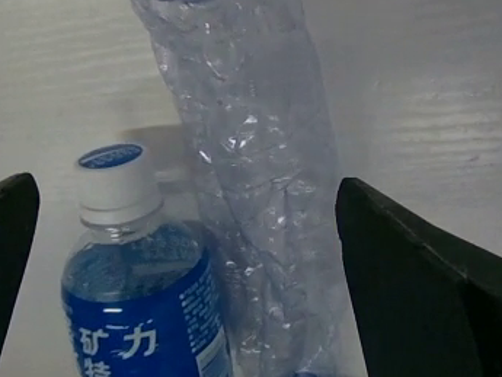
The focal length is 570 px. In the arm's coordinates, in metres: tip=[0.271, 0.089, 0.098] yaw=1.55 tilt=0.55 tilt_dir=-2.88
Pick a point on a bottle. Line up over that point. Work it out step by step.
Bottle: at (140, 288)
Where the gripper would land: (226, 98)
Gap right in the picture ≈ -0.024 m
Gap up in the picture ≈ -0.060 m
Picture right, in the arm's axes = (cos(yaw), sin(yaw)) = (cos(1.55), sin(1.55)) = (0.021, 1.000)
Picture up, in the arm's axes = (-sin(yaw), cos(yaw)) = (-1.000, 0.021)
Move = gap right · picture right + gap up · picture up = -0.024 · (0.021, 1.000) + (-0.060) · (-1.000, 0.021) = (0.059, -0.025) m
New position = tip + move = (0.271, 0.089) + (0.059, -0.025) = (0.330, 0.064) m
Length of the move = √(0.059² + (-0.025)²) = 0.064 m
Already lined up (within 0.02 m)? 0.064 ≥ 0.02, so no
